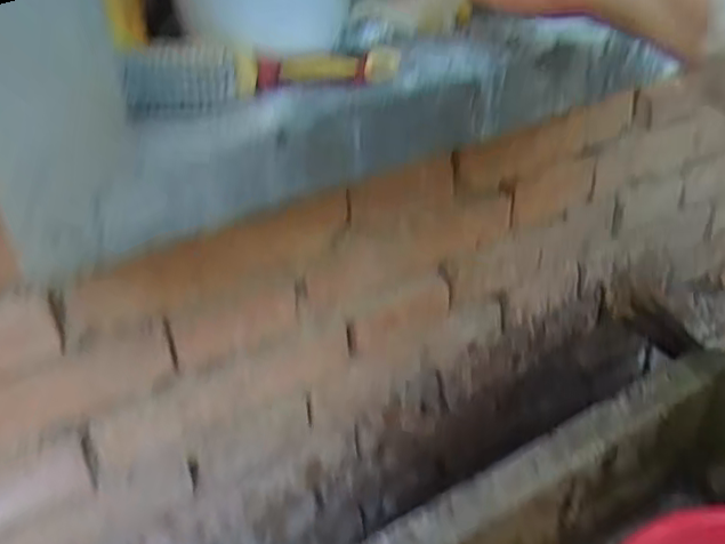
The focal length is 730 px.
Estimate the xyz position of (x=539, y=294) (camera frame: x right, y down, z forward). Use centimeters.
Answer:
(20.2, 2.5, 83.0)

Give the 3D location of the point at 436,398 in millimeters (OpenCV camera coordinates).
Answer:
(82, 139, 799)

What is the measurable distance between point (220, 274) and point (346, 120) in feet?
0.67

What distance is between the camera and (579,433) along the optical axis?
780 mm

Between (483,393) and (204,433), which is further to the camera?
(483,393)

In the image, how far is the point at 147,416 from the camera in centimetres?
59.2

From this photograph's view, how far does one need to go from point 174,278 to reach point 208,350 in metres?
0.08

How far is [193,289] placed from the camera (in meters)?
0.58

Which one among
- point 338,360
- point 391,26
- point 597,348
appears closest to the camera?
point 391,26

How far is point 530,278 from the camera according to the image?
2.656ft

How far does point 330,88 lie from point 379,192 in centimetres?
17.5

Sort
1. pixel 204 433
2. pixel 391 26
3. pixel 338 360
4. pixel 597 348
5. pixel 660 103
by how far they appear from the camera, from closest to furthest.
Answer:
pixel 391 26 → pixel 204 433 → pixel 338 360 → pixel 660 103 → pixel 597 348

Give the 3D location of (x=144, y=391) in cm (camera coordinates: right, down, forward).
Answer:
(-17.5, 9.6, 58.2)

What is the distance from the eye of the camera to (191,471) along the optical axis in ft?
2.11

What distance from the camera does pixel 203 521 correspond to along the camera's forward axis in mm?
678

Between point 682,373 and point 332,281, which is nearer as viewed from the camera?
point 332,281

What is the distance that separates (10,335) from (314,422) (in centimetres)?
30.5

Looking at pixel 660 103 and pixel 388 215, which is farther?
pixel 660 103

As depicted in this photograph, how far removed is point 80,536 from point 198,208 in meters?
0.35

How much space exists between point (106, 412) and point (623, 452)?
1.796ft

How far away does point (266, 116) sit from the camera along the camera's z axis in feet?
1.39

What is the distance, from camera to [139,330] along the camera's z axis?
561mm

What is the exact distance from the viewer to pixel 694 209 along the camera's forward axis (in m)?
0.92
